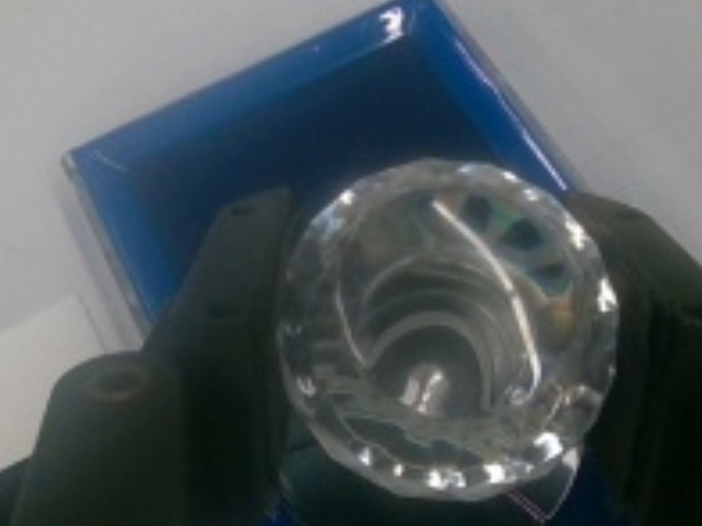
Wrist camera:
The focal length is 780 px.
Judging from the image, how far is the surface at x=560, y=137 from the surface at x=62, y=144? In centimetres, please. About 11.2 centimetres apart.
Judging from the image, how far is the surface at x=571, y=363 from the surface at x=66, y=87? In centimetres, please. About 14.5 centimetres apart.
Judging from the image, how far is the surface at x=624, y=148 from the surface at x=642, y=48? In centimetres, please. About 2.8 centimetres apart.
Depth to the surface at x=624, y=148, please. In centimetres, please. About 16.9 centimetres from the camera.
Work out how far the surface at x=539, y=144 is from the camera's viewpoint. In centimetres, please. Approximately 15.2 centimetres.
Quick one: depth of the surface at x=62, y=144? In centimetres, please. 17.6 centimetres, roughly.
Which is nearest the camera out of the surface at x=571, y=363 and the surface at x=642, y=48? The surface at x=571, y=363 is the nearer one.
